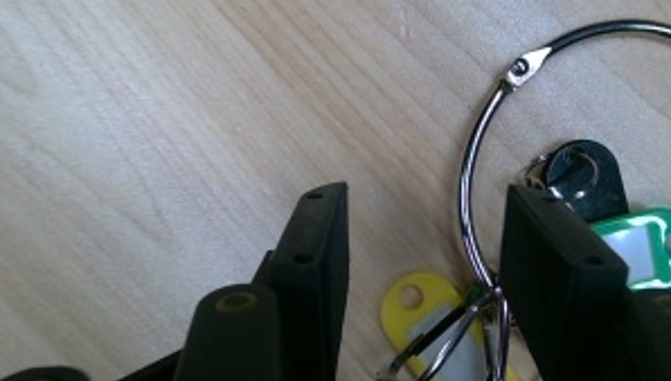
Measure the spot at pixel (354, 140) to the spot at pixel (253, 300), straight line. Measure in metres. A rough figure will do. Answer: I get 0.07 metres.
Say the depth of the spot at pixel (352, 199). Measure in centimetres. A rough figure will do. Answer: That's 13 centimetres.
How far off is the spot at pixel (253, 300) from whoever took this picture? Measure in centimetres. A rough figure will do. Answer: I'd say 7 centimetres.
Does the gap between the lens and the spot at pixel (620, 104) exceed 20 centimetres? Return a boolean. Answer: false
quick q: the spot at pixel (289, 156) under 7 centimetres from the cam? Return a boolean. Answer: false
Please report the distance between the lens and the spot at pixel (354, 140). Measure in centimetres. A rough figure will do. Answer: 13 centimetres, roughly.
